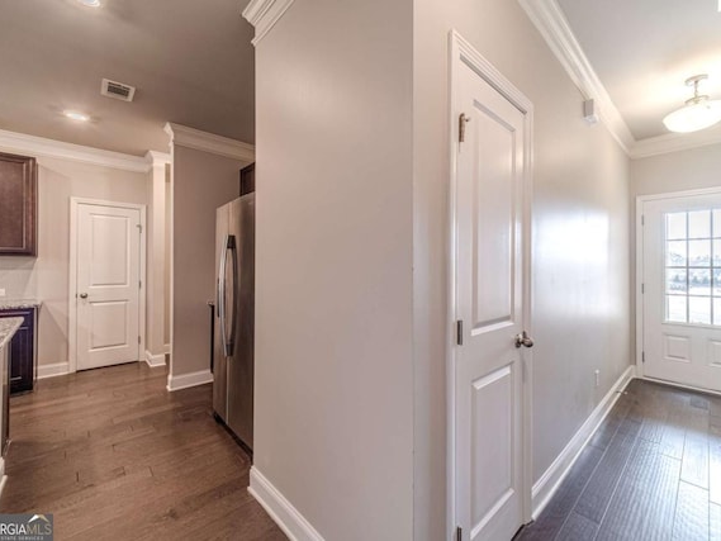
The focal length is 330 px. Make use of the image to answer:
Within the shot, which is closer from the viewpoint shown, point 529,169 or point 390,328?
point 390,328

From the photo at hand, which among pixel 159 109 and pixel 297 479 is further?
pixel 159 109

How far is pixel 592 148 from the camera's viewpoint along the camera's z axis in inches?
102

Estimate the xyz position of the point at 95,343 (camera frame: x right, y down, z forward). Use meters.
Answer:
(-3.38, 0.94, 4.40)

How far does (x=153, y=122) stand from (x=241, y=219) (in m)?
2.04

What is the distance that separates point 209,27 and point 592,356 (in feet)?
11.8

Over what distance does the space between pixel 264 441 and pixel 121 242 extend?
13.1 ft

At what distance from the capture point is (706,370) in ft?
10.8

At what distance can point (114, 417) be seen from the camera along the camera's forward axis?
2979mm

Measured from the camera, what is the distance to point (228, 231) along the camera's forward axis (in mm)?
2564

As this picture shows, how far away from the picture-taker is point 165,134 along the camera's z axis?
3802 mm

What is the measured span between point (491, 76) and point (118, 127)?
391 cm

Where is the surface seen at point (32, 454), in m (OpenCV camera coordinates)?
(-2.28, 1.28, 2.41)

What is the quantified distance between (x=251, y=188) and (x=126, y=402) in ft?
8.00

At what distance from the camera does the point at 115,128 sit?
3.66m

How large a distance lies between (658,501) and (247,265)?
2.87 meters

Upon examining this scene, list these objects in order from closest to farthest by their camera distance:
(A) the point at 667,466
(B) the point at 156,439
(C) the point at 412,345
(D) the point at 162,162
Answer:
(C) the point at 412,345 < (A) the point at 667,466 < (B) the point at 156,439 < (D) the point at 162,162

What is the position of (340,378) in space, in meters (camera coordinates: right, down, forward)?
(-0.08, 0.45, 1.38)

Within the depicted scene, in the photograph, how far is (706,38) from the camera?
6.62ft

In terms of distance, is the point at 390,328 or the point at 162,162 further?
the point at 162,162

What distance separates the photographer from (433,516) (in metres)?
1.14

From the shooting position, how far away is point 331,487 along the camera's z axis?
1.42 meters

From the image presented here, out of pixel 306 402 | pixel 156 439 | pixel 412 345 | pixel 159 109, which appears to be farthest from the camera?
pixel 159 109
